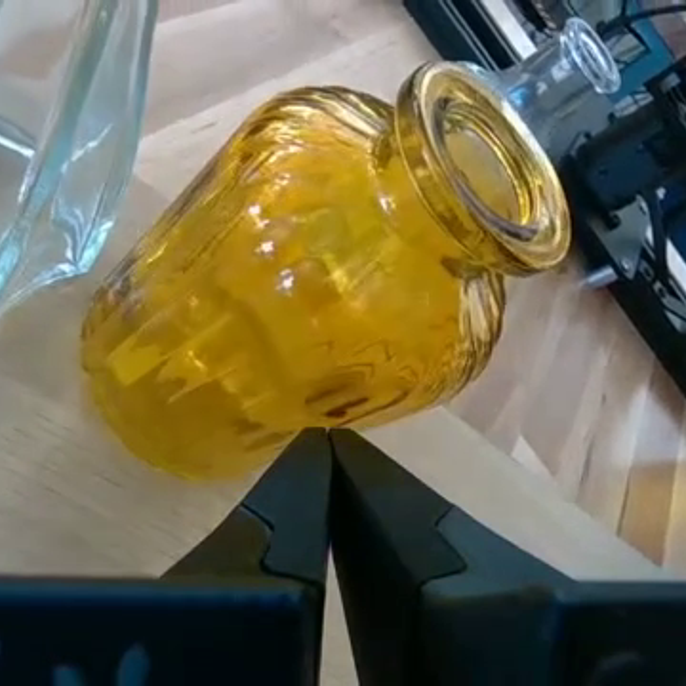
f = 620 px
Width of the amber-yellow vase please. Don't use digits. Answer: six centimetres
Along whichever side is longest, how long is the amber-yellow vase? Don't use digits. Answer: eleven centimetres
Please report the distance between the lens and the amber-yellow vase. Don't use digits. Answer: eleven centimetres
